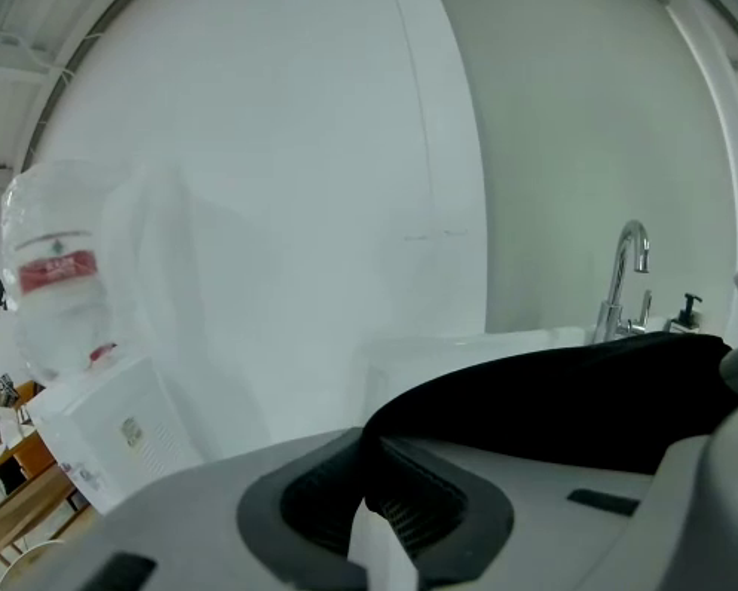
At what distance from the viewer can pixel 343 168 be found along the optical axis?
393mm

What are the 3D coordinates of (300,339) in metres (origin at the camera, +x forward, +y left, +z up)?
(0.468, 0.149, -0.094)

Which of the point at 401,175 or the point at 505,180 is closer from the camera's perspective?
the point at 401,175

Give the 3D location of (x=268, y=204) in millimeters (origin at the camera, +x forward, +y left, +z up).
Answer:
(427, 205, 191)

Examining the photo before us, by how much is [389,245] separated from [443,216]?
0.358ft

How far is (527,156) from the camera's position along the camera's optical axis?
1.484 feet

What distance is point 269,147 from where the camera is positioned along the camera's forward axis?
1.328ft

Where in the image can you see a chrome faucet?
(609, 317)

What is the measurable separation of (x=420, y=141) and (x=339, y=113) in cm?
16.7

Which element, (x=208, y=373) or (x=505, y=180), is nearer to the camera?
(x=505, y=180)

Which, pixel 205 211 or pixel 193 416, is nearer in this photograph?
pixel 205 211

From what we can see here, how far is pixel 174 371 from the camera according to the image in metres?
0.562

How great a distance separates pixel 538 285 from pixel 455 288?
0.978 feet

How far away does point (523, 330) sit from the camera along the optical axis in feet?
1.732

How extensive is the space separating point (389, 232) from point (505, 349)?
31.5 centimetres

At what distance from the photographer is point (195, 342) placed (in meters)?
0.523

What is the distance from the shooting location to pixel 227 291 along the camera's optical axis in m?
0.477

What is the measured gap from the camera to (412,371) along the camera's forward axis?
16.79 inches
